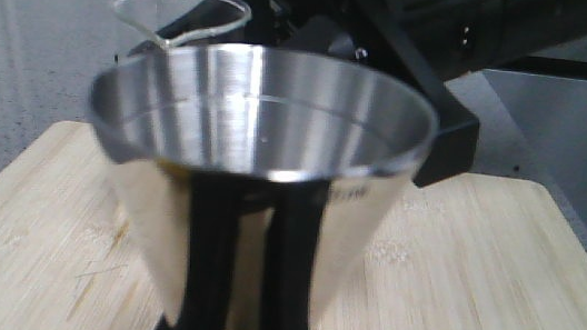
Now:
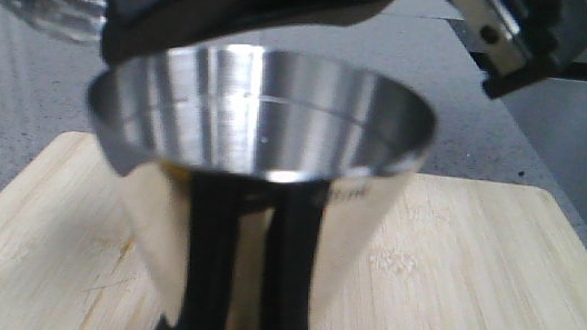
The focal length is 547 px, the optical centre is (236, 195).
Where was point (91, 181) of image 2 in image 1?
[85, 169]
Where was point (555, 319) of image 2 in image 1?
[547, 310]
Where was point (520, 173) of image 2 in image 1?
[516, 168]
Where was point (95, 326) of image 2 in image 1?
[86, 311]
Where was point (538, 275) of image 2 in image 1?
[532, 266]
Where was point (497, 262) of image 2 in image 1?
[491, 254]
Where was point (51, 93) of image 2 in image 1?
[47, 83]
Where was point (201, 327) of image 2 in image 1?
on the gripper
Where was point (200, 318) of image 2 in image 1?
on the gripper
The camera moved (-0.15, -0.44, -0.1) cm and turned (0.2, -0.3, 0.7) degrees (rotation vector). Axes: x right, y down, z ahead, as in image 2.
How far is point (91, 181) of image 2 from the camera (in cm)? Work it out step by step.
Same point in image 1: (85, 169)
Lens distortion: small
Without the rotation = (85, 169) rotated by (-0.2, 0.3, -0.7) degrees = (88, 173)
Disparity in y = 173 - 181 = -8 px, too small to triangulate
Depth ~ 28.3 cm
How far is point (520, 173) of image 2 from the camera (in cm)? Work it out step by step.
Same point in image 1: (516, 168)
Lens distortion: small
Without the rotation = (516, 168) rotated by (-0.2, 0.3, -0.7) degrees = (519, 166)
Disparity in y = 166 - 173 = -7 px, too small to triangulate
Depth ~ 35.8 cm
